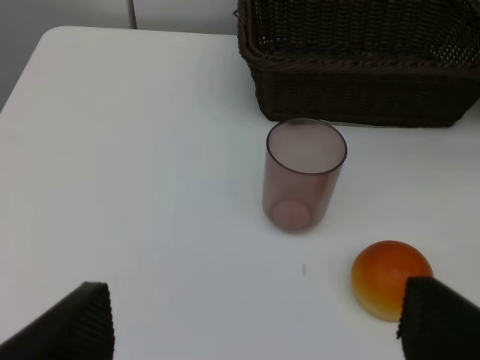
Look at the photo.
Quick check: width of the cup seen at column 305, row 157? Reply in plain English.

The real-world width of the cup seen at column 305, row 157 is close to 0.064 metres.

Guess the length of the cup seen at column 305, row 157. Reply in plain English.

The estimated length of the cup seen at column 305, row 157 is 0.109 metres.

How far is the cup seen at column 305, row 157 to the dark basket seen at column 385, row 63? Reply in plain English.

The cup seen at column 305, row 157 and the dark basket seen at column 385, row 63 are 0.133 metres apart.

